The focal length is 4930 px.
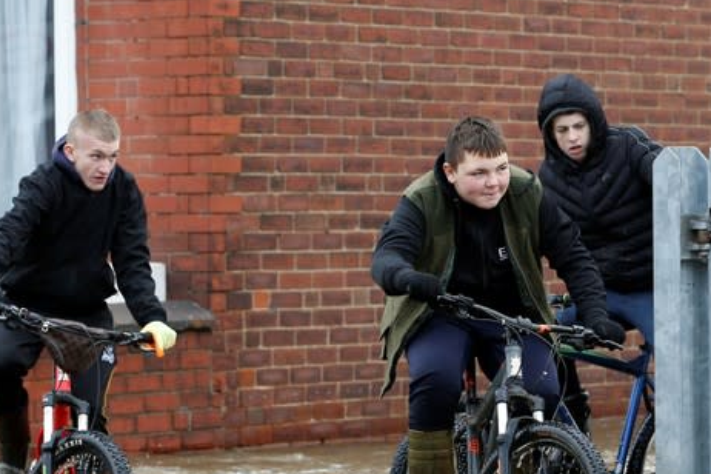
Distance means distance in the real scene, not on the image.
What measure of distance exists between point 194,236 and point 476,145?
8.63 m

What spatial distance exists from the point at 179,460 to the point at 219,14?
2.41 meters

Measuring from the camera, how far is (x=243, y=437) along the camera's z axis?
25581 mm

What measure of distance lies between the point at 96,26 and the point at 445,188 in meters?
8.55

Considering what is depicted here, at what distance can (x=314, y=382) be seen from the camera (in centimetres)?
2623

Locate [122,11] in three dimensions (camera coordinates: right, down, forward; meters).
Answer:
(-1.21, -1.17, 25.58)

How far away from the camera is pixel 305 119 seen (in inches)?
1024

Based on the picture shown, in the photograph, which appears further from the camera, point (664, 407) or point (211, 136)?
point (211, 136)

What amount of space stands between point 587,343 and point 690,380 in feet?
9.49

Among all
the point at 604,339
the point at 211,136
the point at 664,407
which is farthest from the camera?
the point at 211,136

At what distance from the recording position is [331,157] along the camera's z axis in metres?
26.3

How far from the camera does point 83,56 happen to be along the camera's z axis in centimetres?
2569

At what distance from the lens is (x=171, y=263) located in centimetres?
2550

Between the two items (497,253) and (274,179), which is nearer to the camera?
(497,253)

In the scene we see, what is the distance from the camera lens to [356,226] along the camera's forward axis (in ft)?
87.1

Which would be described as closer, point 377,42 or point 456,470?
point 456,470

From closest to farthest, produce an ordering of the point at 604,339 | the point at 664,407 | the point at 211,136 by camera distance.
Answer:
the point at 604,339 → the point at 664,407 → the point at 211,136

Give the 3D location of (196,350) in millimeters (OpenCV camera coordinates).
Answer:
(-818, 581, 25340)

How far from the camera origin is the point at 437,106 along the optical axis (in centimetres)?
2713

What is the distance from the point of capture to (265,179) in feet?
84.4

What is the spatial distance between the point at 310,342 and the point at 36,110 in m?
1.93

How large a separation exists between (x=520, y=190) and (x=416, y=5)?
949 cm

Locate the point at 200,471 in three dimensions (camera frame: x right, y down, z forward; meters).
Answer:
(-0.73, 1.11, 23.27)
